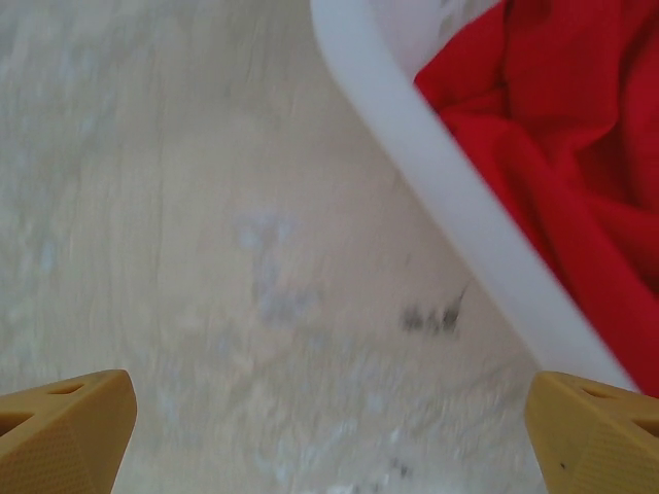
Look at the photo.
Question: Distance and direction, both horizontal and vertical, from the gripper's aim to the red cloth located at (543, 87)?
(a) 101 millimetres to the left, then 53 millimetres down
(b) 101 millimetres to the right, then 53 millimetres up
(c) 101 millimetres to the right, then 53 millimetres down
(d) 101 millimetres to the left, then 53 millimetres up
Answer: b

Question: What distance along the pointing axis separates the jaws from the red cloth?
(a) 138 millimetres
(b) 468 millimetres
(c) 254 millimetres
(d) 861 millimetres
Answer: a

